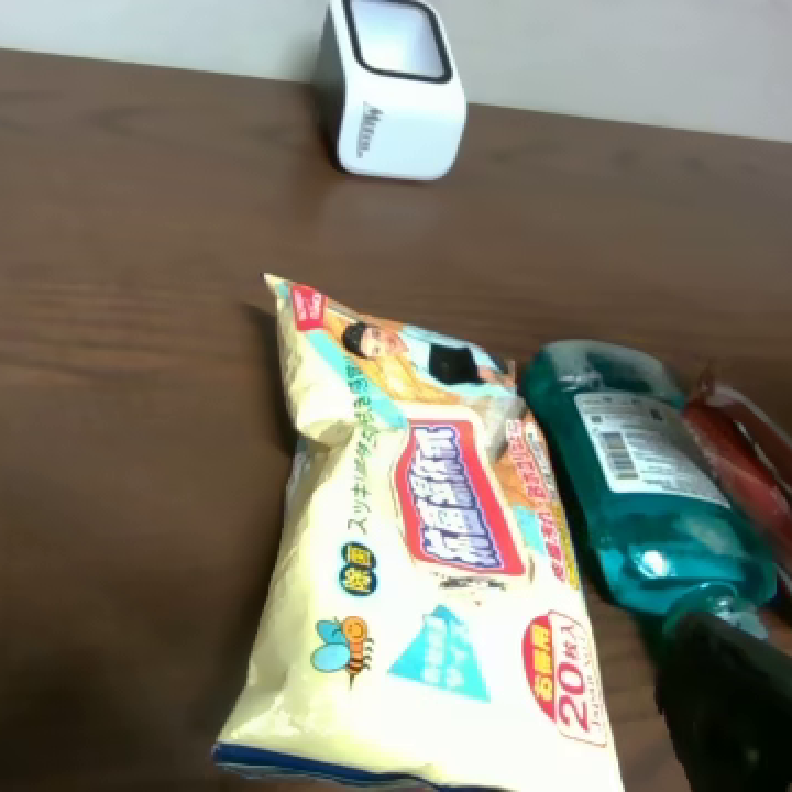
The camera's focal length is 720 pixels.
**Question:** What's the approach distance from the fingertips to the blue bottle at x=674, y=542, in centimetres? Round it.
**Answer:** 14cm

**Question:** What lateral offset do the fingertips have to make up to be aligned with the yellow wipes pack, in centimetres? Round it.
**Answer:** right 3cm

**Question:** Is the target, the blue bottle, left or right of where the fingers are?
**Answer:** right

**Question:** Which way, up or down in the wrist camera picture, should the jaws move so they point straight at the yellow wipes pack?
**Answer:** down

**Question:** Give the depth of the yellow wipes pack relative to the camera. In centimetres, please. Round it.
**Answer:** 19cm

